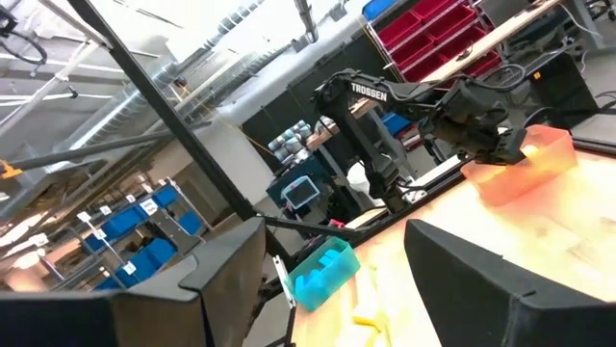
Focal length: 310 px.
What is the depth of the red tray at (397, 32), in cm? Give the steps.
Physical size ≈ 51.4 cm
Edges: (382, 42), (416, 17)
Size in pixels = √((416 − 382)² + (42 − 17)²) = 42 px
Distance = focal length × physical size / size in pixels = 310 × 51.4 / 42 = 379.4 cm
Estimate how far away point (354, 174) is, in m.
2.718
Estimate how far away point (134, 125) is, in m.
4.520
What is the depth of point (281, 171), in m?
3.096
